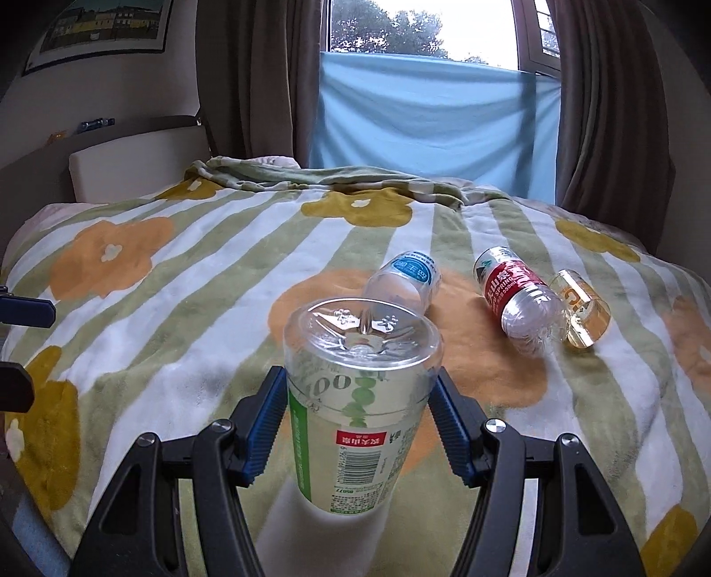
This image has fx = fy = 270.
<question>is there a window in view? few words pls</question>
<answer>Yes, at the back.</answer>
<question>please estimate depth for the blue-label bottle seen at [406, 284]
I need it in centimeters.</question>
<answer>22.8 cm</answer>
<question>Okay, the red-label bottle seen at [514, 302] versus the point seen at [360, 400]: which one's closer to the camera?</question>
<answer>the point seen at [360, 400]</answer>
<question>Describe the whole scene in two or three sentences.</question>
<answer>A two-jaw gripper is around an upside-down clear bottle with a green and white label, above a bed with a striped floral cover. More clear containers lie on the bed behind it. At the back there's a window with dark curtains and a light-blue cloth across its lower part.</answer>
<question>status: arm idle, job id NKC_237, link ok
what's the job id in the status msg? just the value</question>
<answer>NKC_237</answer>
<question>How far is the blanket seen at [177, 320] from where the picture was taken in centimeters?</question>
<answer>25.7 cm</answer>
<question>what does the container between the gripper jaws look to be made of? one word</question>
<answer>Plastic</answer>
